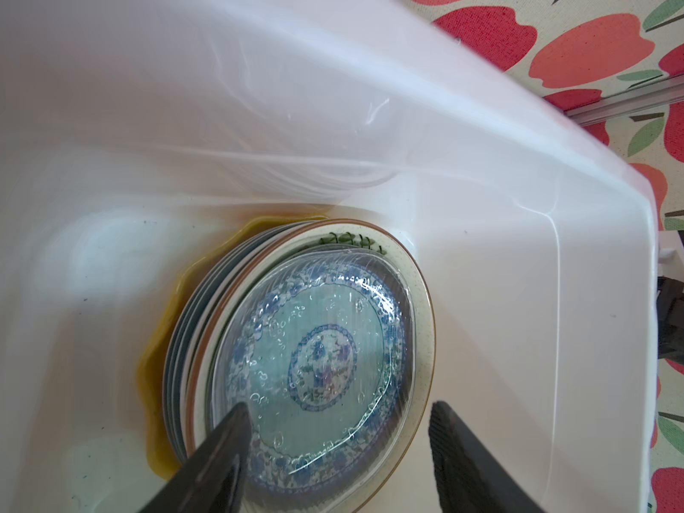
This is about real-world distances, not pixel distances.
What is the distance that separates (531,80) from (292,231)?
0.533 m

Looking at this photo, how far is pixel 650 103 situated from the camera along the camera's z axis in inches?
20.06

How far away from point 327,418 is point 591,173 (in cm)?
18.8

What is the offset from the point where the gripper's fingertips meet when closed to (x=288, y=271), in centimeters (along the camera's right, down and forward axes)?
(-3.1, -4.1, 6.9)

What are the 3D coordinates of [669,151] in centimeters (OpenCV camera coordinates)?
(58.3, -17.5, 50.5)

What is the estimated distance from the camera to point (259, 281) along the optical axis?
0.153 metres

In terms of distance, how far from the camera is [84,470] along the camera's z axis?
0.163 m

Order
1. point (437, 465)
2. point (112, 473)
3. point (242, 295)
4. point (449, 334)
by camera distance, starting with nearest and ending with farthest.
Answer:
point (437, 465), point (242, 295), point (112, 473), point (449, 334)

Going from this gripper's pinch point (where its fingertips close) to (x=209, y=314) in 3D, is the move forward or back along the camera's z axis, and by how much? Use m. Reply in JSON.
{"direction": "forward", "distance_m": 0.050}

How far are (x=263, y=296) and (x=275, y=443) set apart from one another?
0.085m

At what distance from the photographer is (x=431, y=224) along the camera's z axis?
0.899 feet

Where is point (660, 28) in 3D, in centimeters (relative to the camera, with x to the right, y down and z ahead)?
(41.6, -27.9, 36.8)

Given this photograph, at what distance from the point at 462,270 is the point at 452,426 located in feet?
0.688

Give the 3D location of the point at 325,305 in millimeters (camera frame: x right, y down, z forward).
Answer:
(-11, 30, 189)

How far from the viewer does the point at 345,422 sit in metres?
0.198

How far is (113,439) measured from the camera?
0.557 ft

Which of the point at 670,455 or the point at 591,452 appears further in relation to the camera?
the point at 670,455

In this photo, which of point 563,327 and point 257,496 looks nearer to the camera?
point 257,496

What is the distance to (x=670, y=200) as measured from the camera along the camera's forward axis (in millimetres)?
507

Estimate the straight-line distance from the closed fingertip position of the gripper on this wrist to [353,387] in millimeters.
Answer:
116

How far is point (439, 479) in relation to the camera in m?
0.090

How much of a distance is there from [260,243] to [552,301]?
0.710 ft

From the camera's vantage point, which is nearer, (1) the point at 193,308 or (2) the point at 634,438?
(1) the point at 193,308

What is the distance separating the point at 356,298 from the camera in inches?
7.88

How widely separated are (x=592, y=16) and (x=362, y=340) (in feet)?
1.511

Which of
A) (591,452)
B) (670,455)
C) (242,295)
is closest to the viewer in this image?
(242,295)

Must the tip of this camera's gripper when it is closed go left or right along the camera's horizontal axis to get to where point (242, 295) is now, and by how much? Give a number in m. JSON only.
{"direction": "left", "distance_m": 0.051}
